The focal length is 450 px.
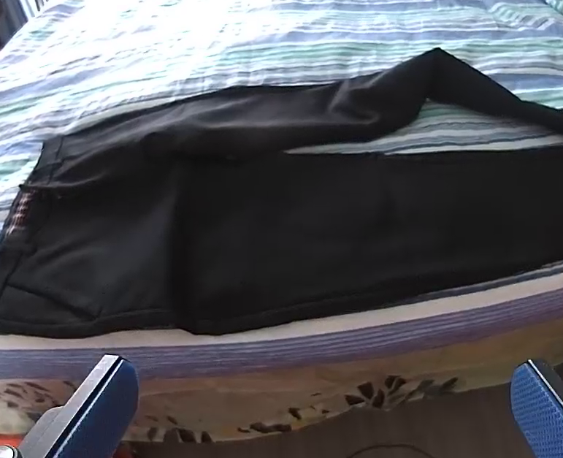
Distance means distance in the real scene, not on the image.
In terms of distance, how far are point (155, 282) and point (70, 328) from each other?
3.34 inches

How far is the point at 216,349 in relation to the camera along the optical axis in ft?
1.148

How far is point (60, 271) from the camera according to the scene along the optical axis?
38.3cm

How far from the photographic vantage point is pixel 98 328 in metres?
0.337

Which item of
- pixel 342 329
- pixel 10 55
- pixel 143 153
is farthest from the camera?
pixel 10 55

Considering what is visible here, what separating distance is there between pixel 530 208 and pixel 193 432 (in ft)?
1.509

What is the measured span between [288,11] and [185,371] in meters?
0.736

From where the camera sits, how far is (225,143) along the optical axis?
0.476 meters

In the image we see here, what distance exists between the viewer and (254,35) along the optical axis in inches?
29.76

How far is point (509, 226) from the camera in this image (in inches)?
15.13

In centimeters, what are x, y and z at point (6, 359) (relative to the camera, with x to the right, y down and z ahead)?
(-26.0, 12.0, 35.3)

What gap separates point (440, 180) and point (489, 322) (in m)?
0.152

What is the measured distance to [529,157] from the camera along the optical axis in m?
0.448

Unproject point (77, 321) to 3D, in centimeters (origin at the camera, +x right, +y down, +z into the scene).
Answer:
(-17.0, 7.6, 34.1)

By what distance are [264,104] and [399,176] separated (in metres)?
0.219

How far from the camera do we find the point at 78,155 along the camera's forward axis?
530mm

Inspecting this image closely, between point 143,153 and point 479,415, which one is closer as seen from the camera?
point 143,153

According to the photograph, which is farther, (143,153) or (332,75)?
(332,75)

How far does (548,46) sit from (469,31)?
15.5 centimetres

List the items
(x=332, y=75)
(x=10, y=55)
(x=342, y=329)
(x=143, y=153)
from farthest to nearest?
(x=10, y=55), (x=332, y=75), (x=143, y=153), (x=342, y=329)

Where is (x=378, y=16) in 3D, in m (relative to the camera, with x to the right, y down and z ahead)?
(0.182, -0.412, 0.789)

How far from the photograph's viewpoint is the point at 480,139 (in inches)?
19.00

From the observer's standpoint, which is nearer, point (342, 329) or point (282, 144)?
point (342, 329)
